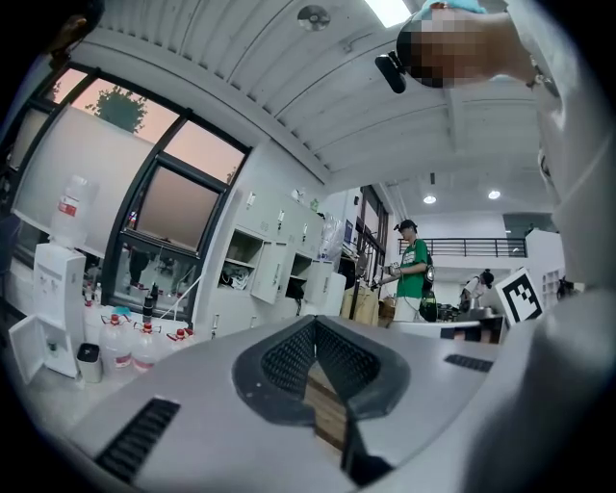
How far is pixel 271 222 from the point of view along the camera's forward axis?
1.14 meters

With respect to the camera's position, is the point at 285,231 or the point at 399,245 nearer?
the point at 285,231

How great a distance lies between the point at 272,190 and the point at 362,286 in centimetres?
157.6

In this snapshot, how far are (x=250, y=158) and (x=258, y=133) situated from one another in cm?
35.2

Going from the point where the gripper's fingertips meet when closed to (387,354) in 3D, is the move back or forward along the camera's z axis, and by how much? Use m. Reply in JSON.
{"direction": "back", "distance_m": 0.058}

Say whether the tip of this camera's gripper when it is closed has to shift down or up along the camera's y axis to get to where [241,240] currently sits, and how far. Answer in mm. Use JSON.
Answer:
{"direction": "up", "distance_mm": 108}

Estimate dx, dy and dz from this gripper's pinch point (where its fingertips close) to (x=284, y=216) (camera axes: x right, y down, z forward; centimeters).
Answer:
(-22.4, -30.9, 111.6)

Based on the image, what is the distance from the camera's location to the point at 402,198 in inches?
208.40

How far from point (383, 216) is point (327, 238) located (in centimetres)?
526.6

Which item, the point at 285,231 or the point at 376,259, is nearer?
the point at 285,231

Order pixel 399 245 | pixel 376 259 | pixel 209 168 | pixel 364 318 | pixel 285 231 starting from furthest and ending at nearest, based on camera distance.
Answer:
pixel 399 245
pixel 376 259
pixel 364 318
pixel 209 168
pixel 285 231

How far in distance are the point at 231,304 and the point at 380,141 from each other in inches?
90.26

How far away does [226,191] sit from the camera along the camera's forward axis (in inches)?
57.42

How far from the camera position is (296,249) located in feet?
4.38

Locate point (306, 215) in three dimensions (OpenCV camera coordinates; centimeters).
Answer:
(-2.9, -30.4, 141.9)

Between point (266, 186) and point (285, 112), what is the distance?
45.22 inches

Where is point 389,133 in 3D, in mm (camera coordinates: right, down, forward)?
(936, -1323, 1329)

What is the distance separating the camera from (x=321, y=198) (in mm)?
2303

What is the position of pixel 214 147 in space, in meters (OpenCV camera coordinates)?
(-1.154, -1.189, 1.378)

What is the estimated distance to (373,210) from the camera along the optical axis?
504.1 cm

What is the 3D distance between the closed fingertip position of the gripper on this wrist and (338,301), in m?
1.65

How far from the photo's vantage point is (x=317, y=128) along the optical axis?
1.53 m

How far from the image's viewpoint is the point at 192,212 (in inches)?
51.51

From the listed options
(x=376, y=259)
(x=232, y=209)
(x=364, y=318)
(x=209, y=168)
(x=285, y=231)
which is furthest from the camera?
(x=376, y=259)

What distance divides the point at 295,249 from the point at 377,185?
4824 millimetres

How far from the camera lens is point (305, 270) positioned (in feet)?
5.04
